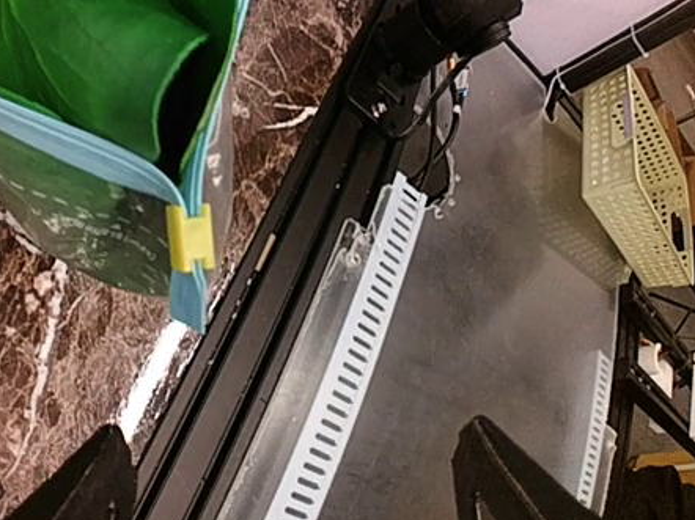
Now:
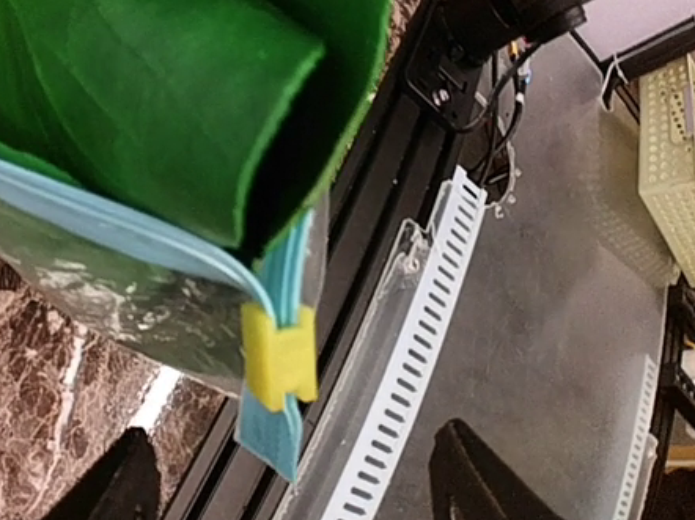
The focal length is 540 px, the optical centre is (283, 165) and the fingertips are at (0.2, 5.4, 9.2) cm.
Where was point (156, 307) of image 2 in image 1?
[113, 225]
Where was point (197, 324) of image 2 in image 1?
[143, 241]
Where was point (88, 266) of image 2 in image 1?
[69, 192]
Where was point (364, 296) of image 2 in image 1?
[309, 287]
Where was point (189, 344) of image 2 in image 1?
[138, 262]
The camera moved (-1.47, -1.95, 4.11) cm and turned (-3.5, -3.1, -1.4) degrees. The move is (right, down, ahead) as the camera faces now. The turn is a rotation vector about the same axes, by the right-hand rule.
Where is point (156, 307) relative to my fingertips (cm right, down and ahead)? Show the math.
Same point in image 1: (113, 225)
Lens distortion: small
Corrected for the turn = (113, 225) rotated by (3.5, 3.1, 1.4) degrees = (144, 187)
Shift in y = 187 - 307 = -120 px
Pixels from centre = 187 - 165 = 22 px
Depth = (focal length * move down - pixels from centre * move ahead) / shift = (540 * (-1.95) - 22 * 4.11) / (-120) = (-1053 - 90.42) / (-120) = -1143.42 / (-120) = 9.5 cm
Right of the camera = (x - centre x) * depth / focal length = (156 - 283) * 9.5 / 540 = -2.2 cm
Down from the camera = (y - centre y) * depth / focal length = (307 - 165) * 9.5 / 540 = 2.5 cm
Offset = (right, down, depth) - fingertips = (-2.2, 2.5, 9.5) - (0.2, 5.4, 9.2) = (-2.4, -2.9, 0.3) cm
Between the fingers? no
